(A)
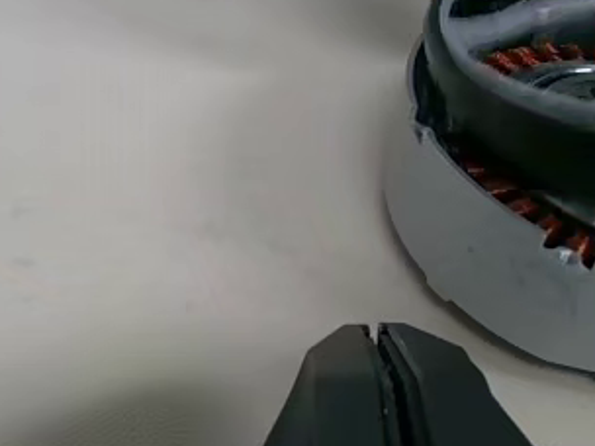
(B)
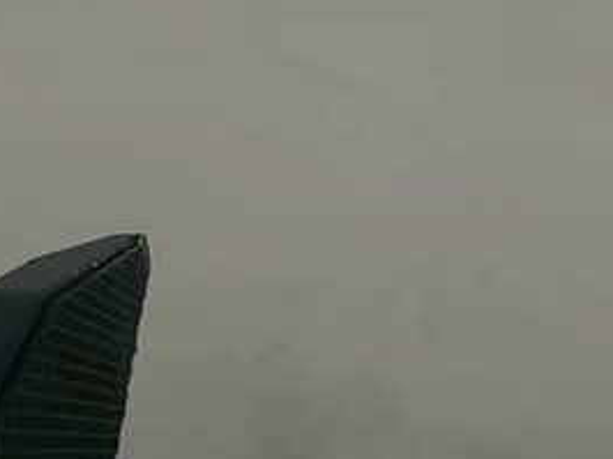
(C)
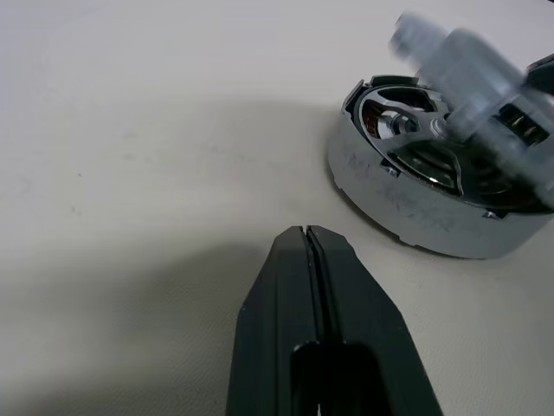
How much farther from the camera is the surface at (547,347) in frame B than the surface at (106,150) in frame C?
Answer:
0.05 m
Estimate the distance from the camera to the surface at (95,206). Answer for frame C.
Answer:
approx. 0.11 m
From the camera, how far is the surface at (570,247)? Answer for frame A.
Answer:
approx. 0.12 m
